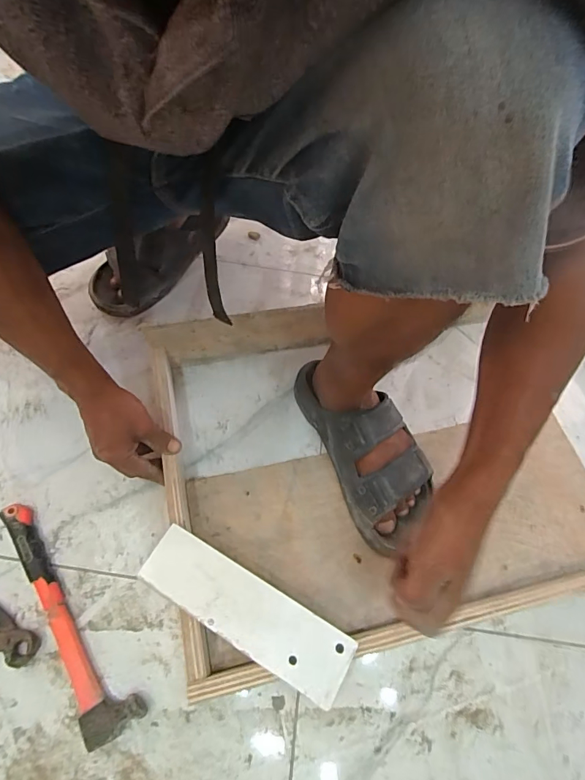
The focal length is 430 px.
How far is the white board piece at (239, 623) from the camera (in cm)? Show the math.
Edges: (154, 547), (345, 678)
Actual size ≈ 22.1 cm
Apparent size = √((345 − 154)² + (678 − 547)²) = 232 px
Depth = focal length × actual size / apparent size = 430 × 22.1 / 232 = 41.0 cm
